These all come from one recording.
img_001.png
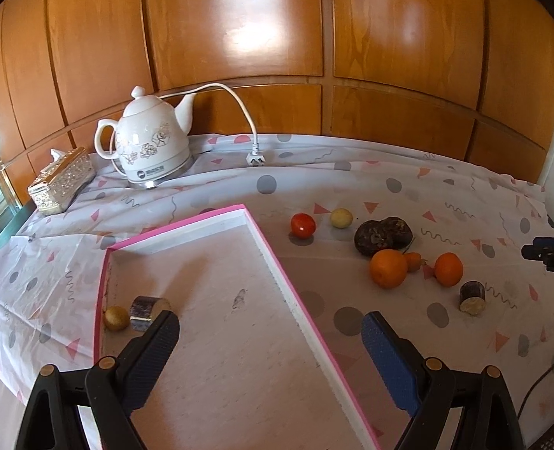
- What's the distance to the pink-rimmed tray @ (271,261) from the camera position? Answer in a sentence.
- That's 226 mm.
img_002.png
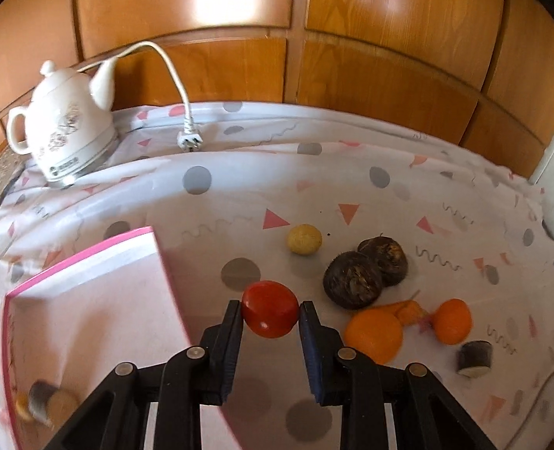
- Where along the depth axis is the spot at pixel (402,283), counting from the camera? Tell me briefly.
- 192 mm, roughly.
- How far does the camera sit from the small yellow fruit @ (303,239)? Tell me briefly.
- Roughly 191 mm.
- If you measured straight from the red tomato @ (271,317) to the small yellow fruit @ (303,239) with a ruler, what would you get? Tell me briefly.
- Best guess: 98 mm.
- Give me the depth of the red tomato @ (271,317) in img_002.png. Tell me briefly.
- About 100 mm from the camera.
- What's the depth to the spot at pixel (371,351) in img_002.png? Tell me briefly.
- Approximately 124 mm.
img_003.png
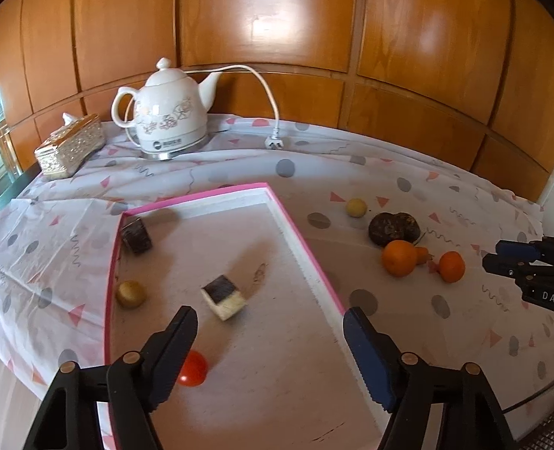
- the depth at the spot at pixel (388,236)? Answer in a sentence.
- That's 261 mm.
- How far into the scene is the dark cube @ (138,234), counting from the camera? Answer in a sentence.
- The depth is 224 mm.
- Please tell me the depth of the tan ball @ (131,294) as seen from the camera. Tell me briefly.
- 174 mm.
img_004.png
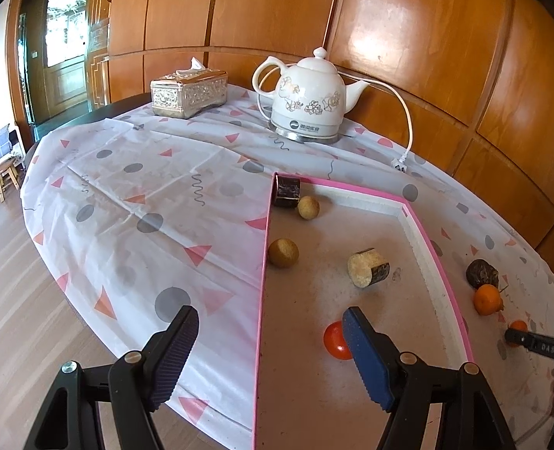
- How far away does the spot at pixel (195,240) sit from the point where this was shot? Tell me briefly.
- About 220 mm.
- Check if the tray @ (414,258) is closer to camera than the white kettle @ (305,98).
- Yes.
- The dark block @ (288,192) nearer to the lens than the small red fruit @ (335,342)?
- No.
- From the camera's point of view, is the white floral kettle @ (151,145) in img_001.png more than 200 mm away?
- Yes.
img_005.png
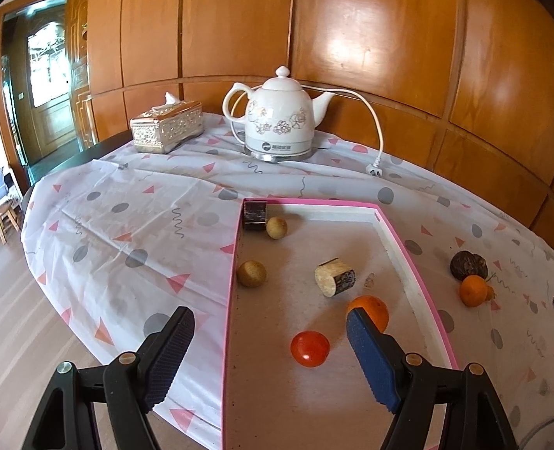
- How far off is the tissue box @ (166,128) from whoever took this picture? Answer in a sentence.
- Its depth is about 478 mm.
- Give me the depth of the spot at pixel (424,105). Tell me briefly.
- Somewhere near 412 mm.
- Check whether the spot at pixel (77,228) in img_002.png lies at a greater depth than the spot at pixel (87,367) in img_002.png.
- Yes.
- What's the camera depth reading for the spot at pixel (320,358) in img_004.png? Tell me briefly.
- Somewhere near 154 mm.
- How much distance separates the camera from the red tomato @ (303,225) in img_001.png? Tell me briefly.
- Close to 273 mm.
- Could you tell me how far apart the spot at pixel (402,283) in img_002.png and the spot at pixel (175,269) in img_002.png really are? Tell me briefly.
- Looks like 197 mm.
